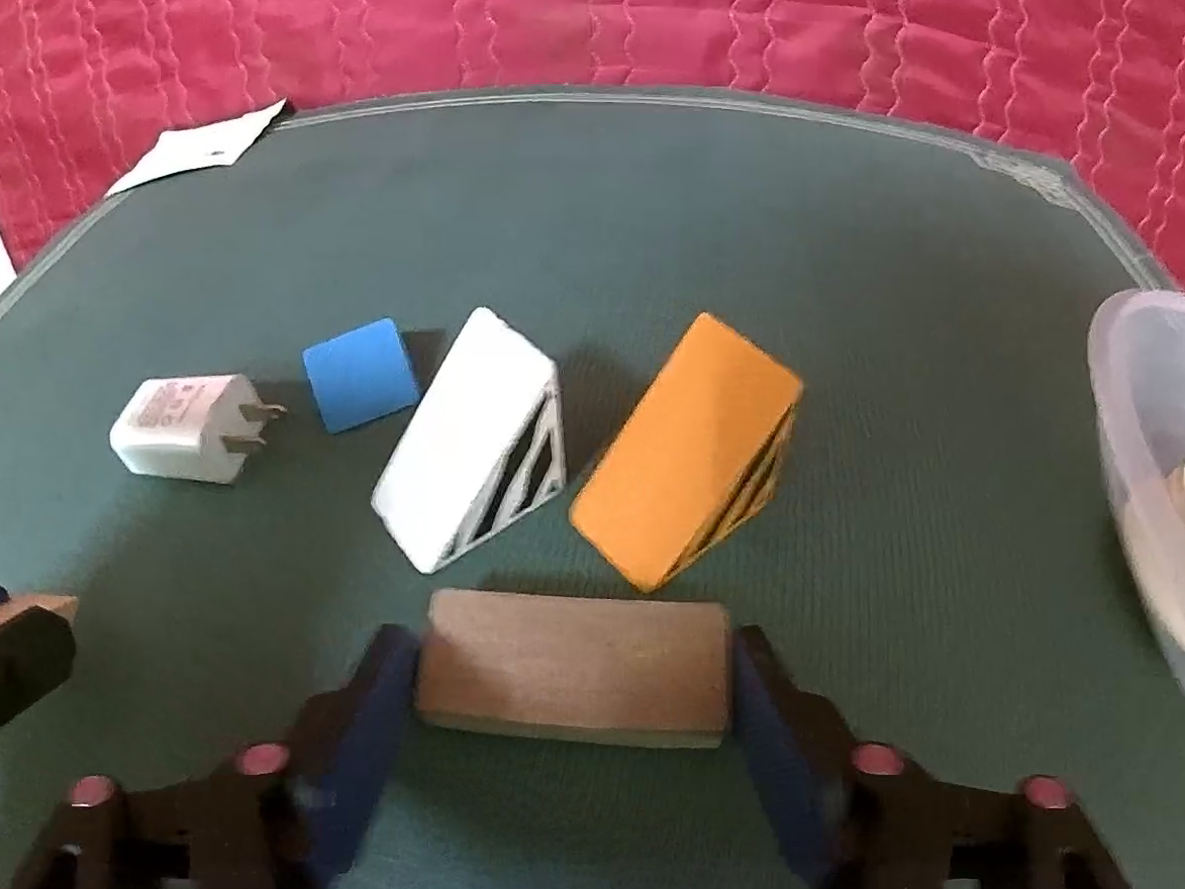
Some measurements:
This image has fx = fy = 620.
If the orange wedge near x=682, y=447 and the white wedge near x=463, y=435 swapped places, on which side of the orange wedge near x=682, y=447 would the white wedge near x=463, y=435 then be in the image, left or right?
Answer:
right
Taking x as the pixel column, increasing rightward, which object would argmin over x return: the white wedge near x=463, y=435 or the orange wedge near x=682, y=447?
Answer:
the white wedge
